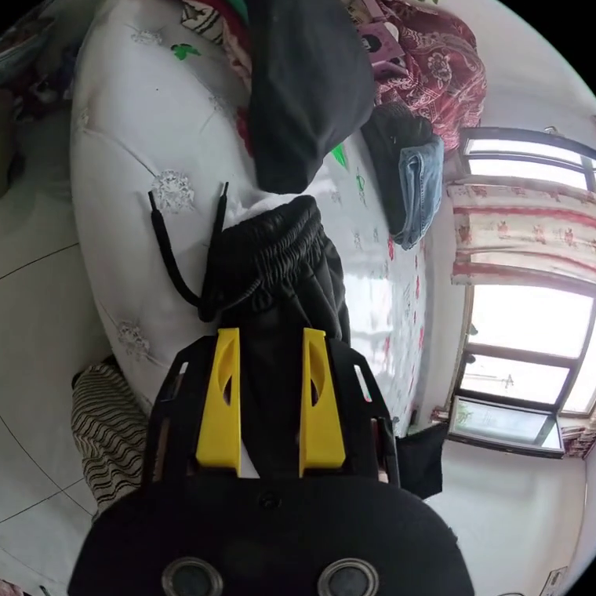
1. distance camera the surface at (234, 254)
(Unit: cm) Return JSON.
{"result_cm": 12.5}
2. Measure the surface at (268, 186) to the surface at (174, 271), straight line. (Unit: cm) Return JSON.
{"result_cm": 10.5}
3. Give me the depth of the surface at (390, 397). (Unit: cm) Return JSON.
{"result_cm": 66.2}
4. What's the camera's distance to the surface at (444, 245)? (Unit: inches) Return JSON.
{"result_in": 49.6}
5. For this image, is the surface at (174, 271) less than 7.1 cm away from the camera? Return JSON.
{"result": false}
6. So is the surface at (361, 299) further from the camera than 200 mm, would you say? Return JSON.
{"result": true}
